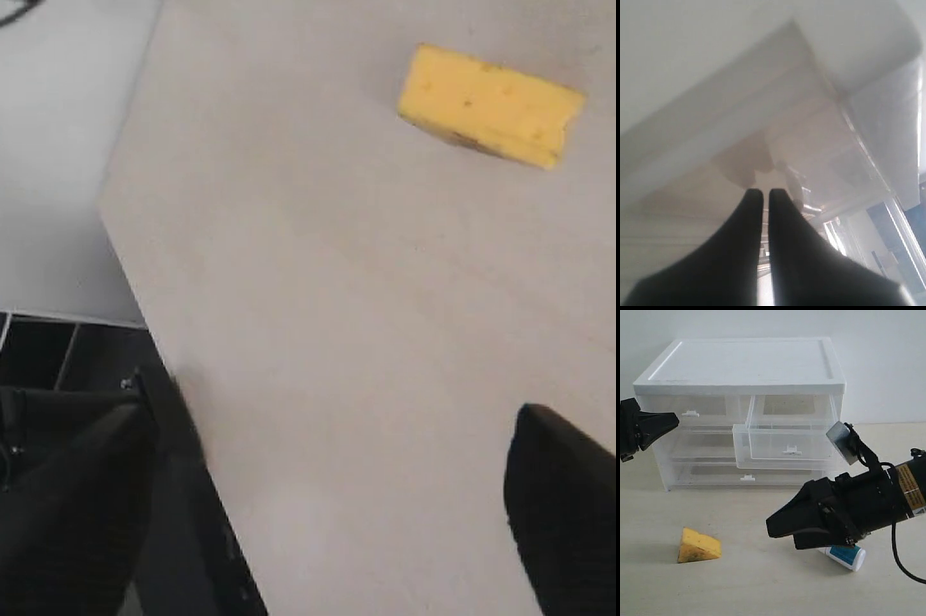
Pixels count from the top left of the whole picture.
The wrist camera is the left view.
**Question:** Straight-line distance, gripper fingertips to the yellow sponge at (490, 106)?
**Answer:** Approx. 0.192 m.

